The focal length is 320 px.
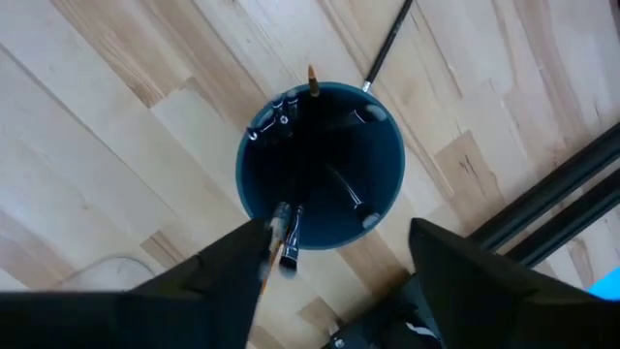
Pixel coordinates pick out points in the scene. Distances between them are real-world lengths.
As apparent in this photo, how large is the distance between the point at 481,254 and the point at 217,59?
230mm

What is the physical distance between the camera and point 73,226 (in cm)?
25.7

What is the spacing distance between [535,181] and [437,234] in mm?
331

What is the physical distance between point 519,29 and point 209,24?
27.5cm

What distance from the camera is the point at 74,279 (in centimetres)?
26.9

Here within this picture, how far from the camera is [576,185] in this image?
1.092 ft

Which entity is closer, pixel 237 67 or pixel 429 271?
pixel 429 271

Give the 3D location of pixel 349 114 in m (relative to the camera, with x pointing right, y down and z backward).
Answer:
(0.019, -0.030, -0.156)

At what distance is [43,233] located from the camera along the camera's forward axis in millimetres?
253

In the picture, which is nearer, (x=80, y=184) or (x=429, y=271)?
(x=429, y=271)

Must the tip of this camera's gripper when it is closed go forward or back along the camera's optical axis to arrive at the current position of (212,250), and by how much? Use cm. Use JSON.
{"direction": "back", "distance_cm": 3.2}

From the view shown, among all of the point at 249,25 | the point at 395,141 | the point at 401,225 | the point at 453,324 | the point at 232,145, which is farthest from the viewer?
the point at 401,225

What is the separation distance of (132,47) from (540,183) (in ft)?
1.351

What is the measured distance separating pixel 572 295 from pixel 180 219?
0.885 ft

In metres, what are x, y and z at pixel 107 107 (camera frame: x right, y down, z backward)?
(-0.154, -0.052, -0.237)

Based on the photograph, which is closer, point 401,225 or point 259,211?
point 259,211

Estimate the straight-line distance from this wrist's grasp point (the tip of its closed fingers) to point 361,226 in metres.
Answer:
0.063

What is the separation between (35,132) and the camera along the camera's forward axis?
23.2 centimetres

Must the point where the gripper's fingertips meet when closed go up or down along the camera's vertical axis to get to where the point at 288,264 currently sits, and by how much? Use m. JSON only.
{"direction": "down", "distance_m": 0.022}

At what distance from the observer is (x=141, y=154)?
252mm

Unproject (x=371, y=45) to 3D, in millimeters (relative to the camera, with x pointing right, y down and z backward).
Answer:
(52, -110, -265)

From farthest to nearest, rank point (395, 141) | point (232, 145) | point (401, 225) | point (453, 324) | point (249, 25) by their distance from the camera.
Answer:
point (401, 225) > point (232, 145) > point (249, 25) > point (395, 141) > point (453, 324)

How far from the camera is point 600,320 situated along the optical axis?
44 millimetres

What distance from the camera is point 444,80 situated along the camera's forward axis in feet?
0.943

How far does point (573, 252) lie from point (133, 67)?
1.661ft

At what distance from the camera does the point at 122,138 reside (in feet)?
0.806

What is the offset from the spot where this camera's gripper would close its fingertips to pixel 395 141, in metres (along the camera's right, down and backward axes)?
(0.032, -0.035, -0.047)
